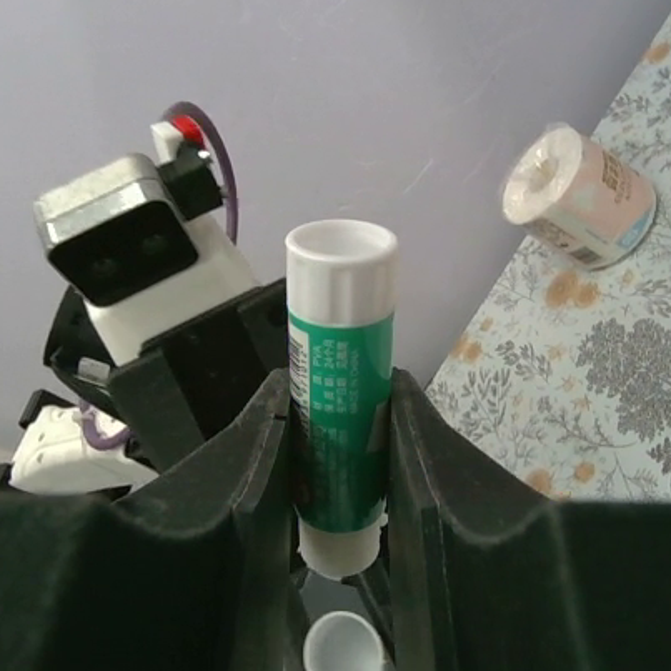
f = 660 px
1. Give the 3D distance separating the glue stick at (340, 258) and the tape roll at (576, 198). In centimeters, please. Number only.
54.3
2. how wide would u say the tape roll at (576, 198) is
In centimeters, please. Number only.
10.0
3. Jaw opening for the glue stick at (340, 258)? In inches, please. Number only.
0.7
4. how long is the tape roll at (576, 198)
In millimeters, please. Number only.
141
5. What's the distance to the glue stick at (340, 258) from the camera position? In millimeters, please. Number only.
106
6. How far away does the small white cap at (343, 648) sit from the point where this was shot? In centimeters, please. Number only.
17.6
